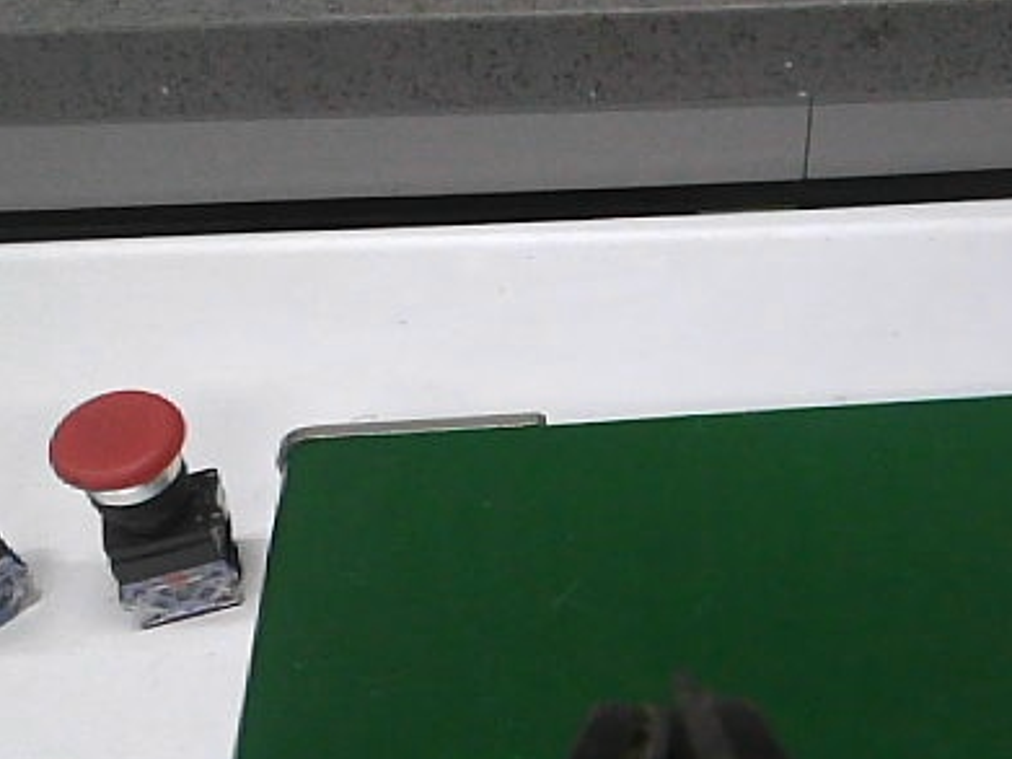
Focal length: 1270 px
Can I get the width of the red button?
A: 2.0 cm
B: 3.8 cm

B

